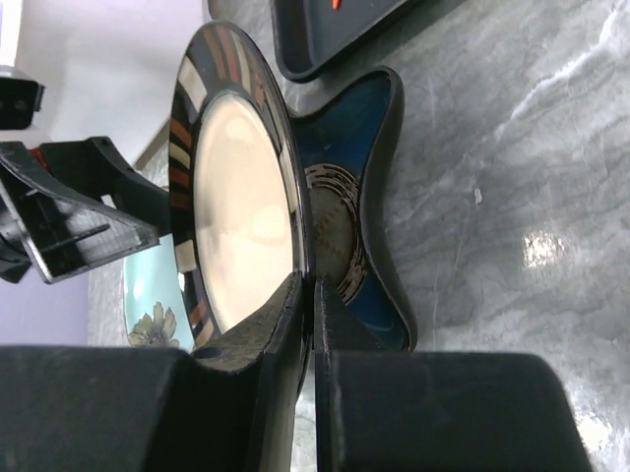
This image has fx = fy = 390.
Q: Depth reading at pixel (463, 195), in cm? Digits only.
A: 19.6
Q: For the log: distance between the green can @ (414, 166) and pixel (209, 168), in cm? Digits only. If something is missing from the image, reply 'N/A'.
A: N/A
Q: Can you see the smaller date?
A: No
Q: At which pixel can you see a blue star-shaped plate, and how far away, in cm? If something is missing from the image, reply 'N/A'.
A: (379, 197), 23.3 cm
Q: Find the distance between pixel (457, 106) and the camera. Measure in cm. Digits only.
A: 20.1
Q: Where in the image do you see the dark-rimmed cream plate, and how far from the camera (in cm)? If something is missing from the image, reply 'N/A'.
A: (241, 216), 23.7 cm
